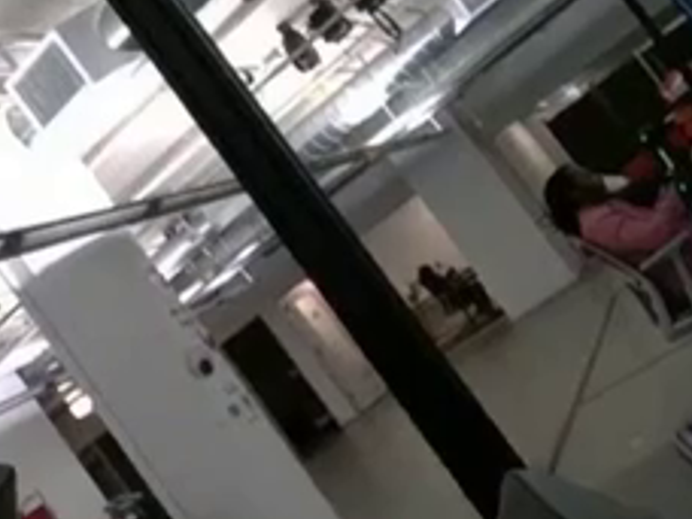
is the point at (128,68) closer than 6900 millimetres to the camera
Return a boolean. true
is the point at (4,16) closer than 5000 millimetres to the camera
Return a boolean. true
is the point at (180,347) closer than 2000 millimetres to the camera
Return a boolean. false
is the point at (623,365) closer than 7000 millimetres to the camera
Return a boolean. true
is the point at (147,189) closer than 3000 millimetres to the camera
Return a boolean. false
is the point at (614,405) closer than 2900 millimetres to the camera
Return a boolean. false
